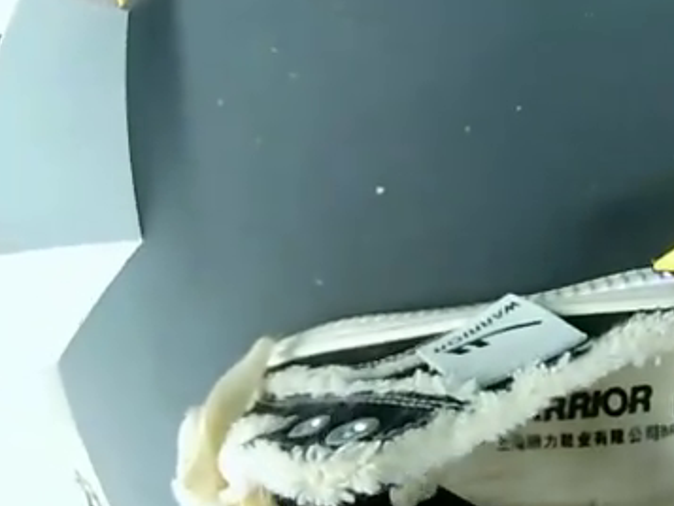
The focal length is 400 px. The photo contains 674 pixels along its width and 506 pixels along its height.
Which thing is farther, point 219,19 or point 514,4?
point 219,19

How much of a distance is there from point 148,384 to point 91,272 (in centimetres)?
10.4

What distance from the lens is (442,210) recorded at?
0.149 meters

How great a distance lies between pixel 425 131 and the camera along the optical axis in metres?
0.153

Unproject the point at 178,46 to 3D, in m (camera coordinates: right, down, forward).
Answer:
(-0.121, -0.158, 0.253)

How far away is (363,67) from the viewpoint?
0.169m

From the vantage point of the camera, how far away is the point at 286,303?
19.2 cm

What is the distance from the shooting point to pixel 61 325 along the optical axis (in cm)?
35.9

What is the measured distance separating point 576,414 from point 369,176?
0.396 ft

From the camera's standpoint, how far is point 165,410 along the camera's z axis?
0.864ft

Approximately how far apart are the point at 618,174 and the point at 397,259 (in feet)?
0.301

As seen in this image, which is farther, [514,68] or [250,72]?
[250,72]

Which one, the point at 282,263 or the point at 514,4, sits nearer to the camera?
the point at 514,4

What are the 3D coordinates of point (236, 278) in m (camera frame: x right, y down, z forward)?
(-0.054, 0.012, 0.211)

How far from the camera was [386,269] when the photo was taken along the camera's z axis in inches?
6.39

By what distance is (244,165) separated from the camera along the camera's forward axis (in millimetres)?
208

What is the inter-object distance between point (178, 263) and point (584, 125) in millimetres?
229

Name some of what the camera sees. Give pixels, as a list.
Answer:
- shoe (537, 420)
